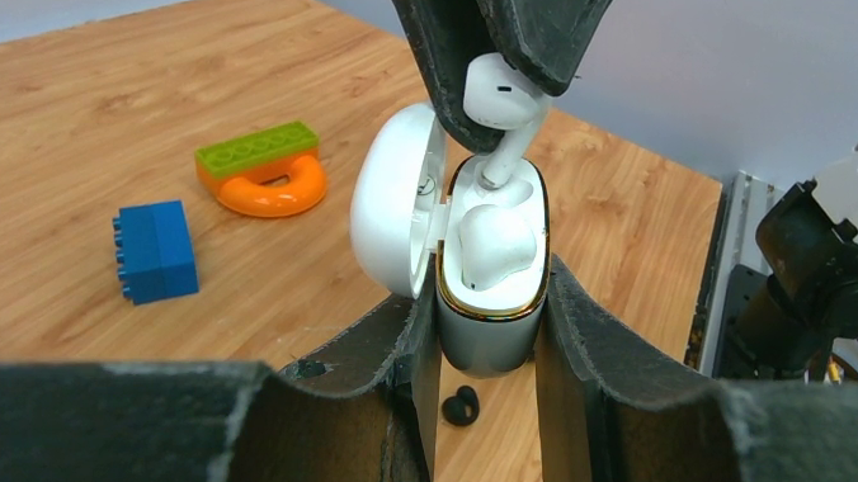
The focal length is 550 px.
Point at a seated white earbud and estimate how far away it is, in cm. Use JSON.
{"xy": [494, 237], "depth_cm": 10.3}
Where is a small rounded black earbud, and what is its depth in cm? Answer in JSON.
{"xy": [460, 403], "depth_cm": 34.9}
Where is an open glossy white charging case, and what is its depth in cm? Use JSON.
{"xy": [490, 334], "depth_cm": 10.2}
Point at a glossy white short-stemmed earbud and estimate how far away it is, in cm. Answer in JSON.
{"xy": [494, 85], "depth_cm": 10.5}
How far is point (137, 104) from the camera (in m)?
0.513
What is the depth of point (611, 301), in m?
0.469
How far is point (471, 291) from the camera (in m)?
0.102
